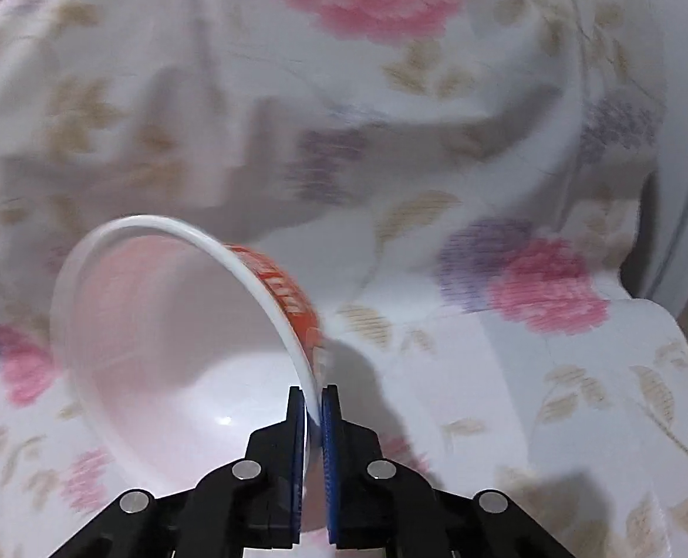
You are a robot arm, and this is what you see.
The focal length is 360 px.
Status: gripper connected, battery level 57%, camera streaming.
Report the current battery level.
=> 57%
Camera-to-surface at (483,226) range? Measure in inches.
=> about 9.2 in
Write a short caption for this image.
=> Gripper holding a bowl by its rim
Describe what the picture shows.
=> A black two-jaw gripper pinches the rim of a tilted white bowl in front of a pale cloth patterned with pink and purple flowers.
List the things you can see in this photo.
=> A white bowl with a red-orange printed outside, a black gripper and a floral cloth.
